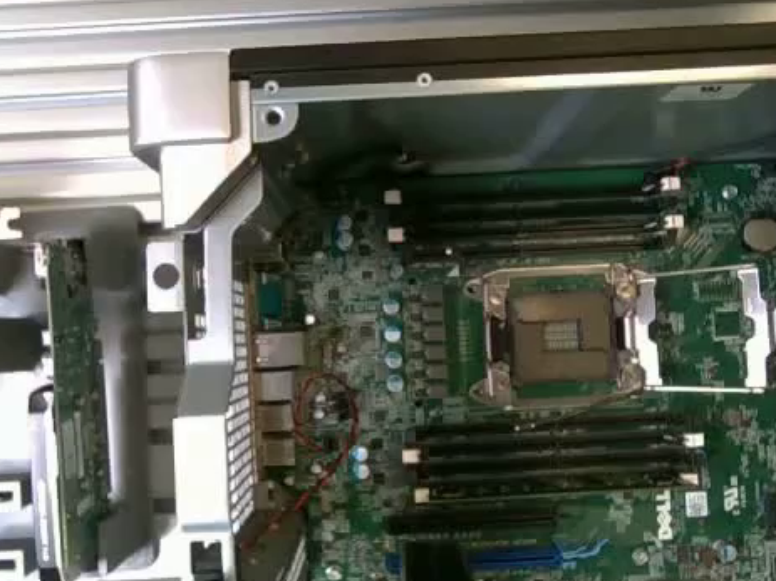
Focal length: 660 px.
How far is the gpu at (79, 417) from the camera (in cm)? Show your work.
True size ≈ 16.4 cm
Endpoints: (69, 239), (88, 572)
Size in pixels = √((88 - 69)² + (572 - 239)²) = 334 px
Distance = focal length × true size / size in pixels = 660 × 16.4 / 334 = 32.4 cm
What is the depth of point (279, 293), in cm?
35.8
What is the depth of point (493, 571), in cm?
35.4
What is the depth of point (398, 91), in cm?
21.4
